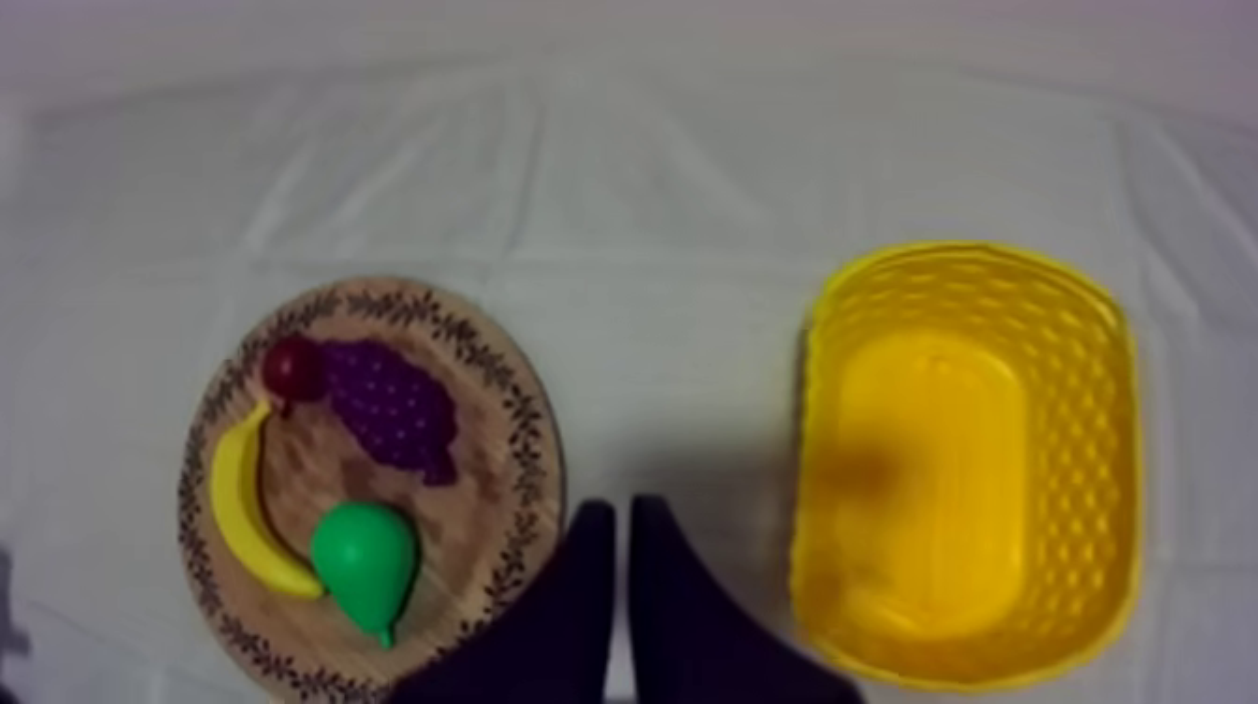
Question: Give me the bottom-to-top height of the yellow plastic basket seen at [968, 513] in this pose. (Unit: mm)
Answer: 93 mm

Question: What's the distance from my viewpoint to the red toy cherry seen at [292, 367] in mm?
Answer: 445 mm

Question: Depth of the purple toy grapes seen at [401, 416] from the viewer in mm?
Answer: 412 mm

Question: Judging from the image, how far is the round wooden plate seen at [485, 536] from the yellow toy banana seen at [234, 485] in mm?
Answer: 184 mm

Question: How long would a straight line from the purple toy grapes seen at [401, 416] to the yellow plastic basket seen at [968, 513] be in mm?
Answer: 341 mm

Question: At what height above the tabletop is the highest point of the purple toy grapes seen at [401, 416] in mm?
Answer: 51 mm

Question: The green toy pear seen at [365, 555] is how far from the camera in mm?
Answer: 388 mm

